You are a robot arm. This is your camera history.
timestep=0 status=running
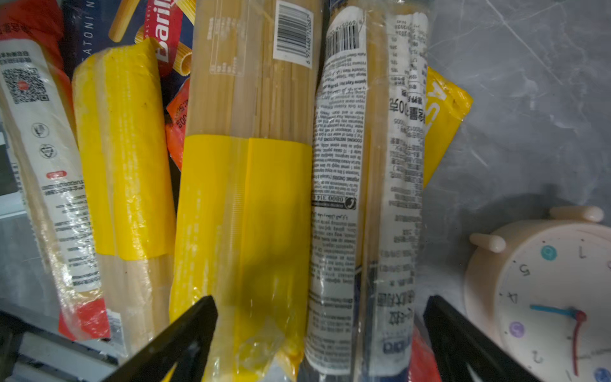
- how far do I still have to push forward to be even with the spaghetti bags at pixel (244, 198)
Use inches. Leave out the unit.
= 1.4
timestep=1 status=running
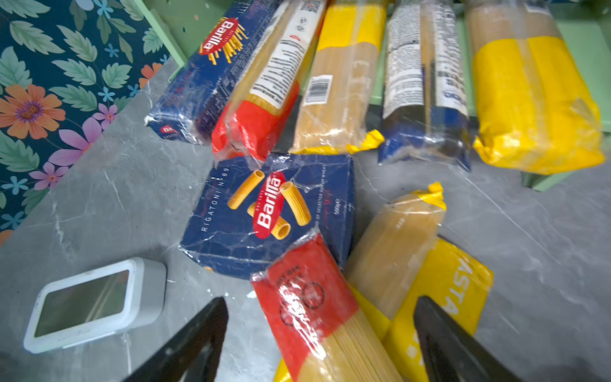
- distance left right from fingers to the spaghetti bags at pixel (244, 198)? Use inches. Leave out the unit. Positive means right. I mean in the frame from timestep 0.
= -1.5
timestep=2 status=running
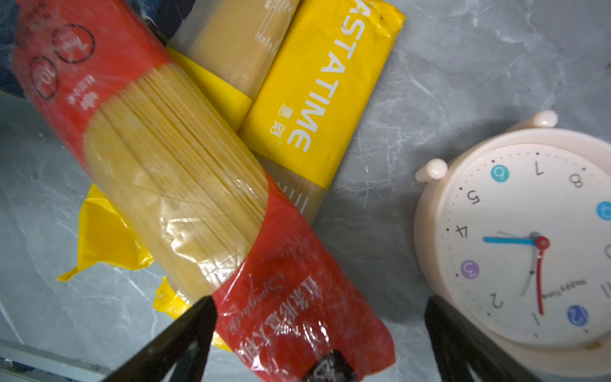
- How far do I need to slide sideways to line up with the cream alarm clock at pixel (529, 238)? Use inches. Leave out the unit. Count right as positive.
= 4.9
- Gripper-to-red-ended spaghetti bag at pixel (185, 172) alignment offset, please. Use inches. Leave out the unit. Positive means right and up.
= -2.8, 1.6
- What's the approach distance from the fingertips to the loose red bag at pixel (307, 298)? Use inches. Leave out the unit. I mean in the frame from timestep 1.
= 2.8
